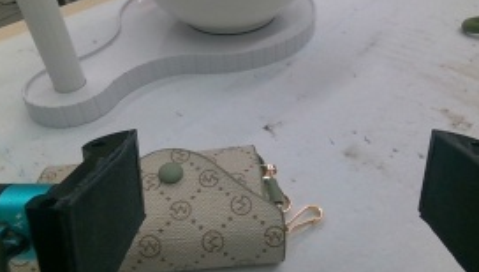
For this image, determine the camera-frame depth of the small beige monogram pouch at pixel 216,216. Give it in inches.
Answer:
around 6.0 inches
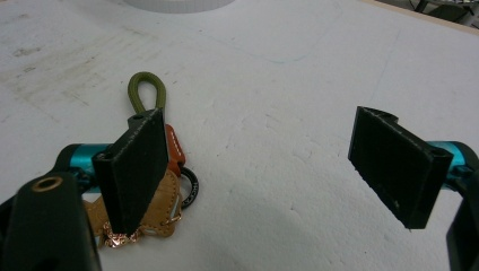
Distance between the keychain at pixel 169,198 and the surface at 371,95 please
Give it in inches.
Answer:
around 7.2 inches
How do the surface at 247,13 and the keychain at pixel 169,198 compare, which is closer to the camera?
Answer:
the keychain at pixel 169,198
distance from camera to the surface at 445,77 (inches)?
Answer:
around 9.1 inches
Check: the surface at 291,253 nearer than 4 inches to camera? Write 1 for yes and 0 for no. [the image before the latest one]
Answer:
0
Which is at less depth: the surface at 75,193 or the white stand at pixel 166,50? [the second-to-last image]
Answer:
the surface at 75,193
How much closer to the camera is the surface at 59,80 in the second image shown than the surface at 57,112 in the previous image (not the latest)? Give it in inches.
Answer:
1.3 inches
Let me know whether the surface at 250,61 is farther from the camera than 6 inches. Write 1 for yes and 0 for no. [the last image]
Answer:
1
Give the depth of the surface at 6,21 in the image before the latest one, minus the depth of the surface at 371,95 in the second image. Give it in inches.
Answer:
62.4 inches
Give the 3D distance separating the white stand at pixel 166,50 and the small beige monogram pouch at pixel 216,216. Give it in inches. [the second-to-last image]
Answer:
around 6.6 inches
